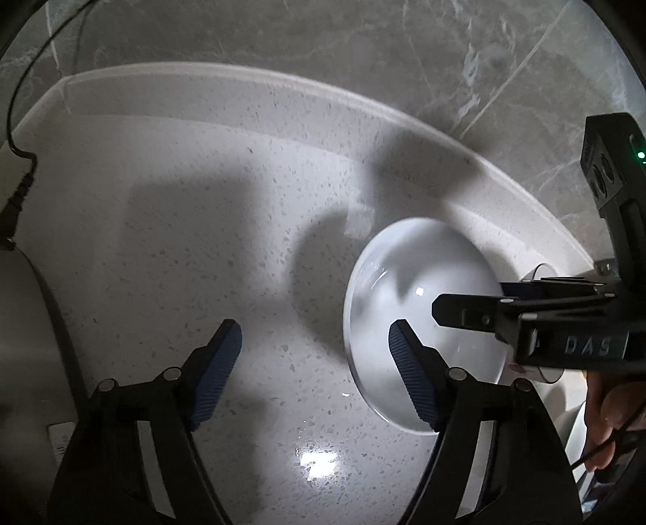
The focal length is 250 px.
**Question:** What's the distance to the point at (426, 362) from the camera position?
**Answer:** 7.4 centimeters.

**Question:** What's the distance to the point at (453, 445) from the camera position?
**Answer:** 4.0 centimeters.

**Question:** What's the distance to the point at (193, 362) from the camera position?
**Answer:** 7.4 centimeters.

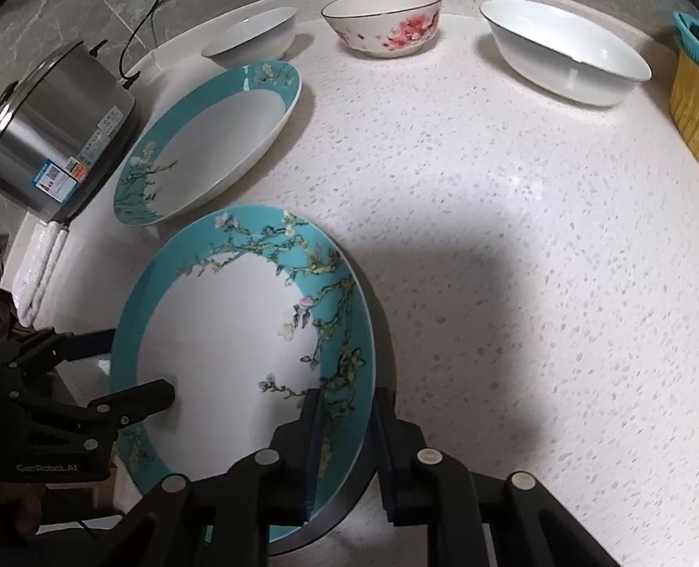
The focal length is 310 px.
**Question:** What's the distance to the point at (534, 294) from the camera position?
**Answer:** 13.8 centimeters.

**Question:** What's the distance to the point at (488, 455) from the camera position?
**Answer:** 11.6 centimeters.

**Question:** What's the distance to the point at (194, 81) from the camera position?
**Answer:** 35.9 centimeters.

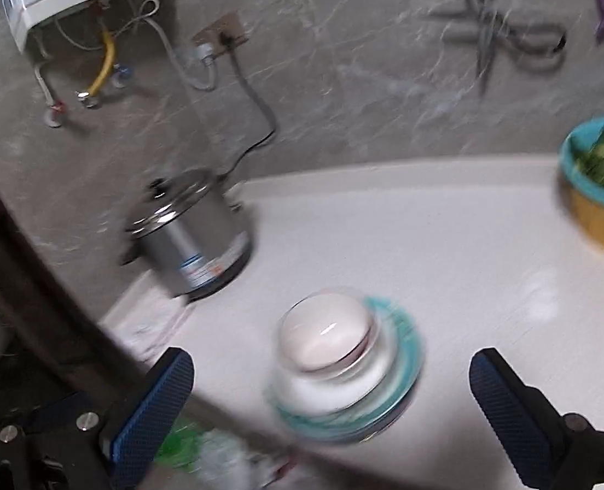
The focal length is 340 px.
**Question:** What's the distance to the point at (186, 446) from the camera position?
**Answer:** 113.5 centimeters.

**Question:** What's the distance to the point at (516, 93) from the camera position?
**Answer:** 46.4 centimeters.

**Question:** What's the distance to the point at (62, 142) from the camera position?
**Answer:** 58.6 centimeters.

